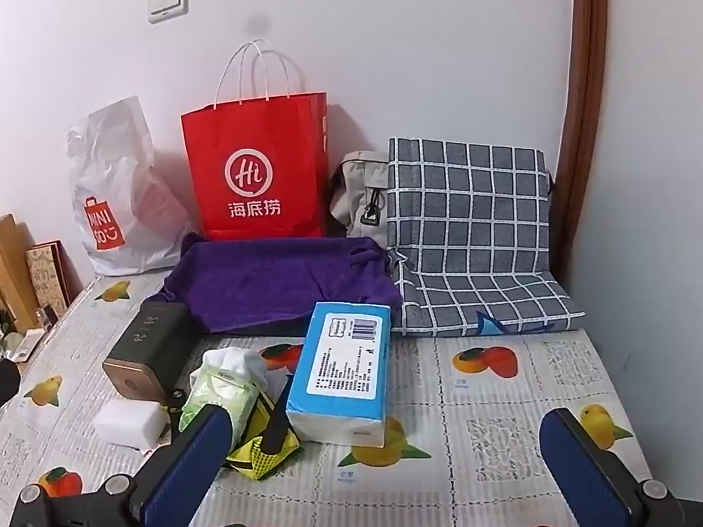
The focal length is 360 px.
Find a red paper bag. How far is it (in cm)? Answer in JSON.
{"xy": [256, 155], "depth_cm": 52.2}
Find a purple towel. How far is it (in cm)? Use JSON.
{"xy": [256, 285], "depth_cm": 55.0}
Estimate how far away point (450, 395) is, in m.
0.392
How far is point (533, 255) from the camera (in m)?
0.563
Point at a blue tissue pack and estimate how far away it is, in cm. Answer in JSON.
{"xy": [338, 388], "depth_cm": 32.8}
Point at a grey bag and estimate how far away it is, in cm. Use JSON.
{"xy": [357, 205], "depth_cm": 60.4}
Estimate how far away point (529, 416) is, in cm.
36.9
